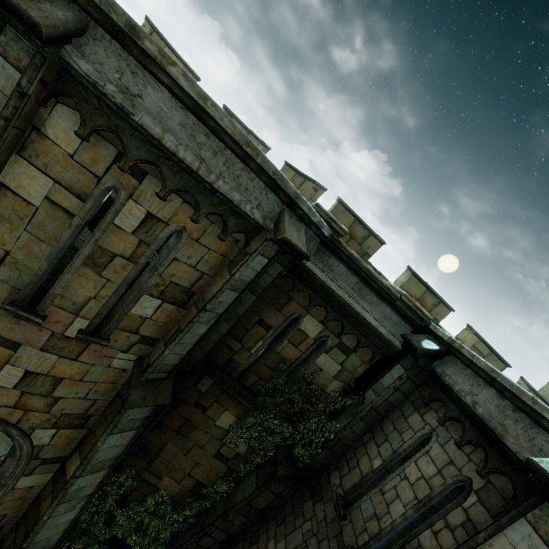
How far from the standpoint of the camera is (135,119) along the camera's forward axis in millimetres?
3357

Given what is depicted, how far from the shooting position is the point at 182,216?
169 inches

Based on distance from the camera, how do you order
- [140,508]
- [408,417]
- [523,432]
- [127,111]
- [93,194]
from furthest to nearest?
[140,508] > [408,417] > [523,432] > [93,194] > [127,111]

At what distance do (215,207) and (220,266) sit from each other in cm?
122

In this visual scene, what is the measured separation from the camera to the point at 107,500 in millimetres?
7504

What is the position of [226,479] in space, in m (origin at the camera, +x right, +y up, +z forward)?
(-1.36, -5.85, 7.85)

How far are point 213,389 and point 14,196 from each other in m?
5.82

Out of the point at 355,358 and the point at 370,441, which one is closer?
the point at 370,441

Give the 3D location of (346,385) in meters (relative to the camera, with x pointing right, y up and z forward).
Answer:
(1.94, -2.98, 7.36)

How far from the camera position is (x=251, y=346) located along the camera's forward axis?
23.4ft

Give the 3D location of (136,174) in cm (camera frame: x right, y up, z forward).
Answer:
(-193, 140, 385)

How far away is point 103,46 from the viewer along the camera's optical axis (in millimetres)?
3104

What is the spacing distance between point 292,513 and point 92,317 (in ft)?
21.2

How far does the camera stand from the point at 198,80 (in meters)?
10.9

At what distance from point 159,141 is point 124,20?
1173mm

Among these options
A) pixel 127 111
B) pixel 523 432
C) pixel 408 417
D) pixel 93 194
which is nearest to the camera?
pixel 127 111

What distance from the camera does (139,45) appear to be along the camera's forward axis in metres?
3.03

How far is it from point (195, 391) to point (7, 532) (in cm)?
502

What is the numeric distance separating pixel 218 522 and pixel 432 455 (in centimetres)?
572

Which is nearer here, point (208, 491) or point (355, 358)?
point (355, 358)

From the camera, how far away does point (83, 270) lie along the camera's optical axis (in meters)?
4.23

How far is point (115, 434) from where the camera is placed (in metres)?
5.68

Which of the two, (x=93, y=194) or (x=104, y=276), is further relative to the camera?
(x=104, y=276)
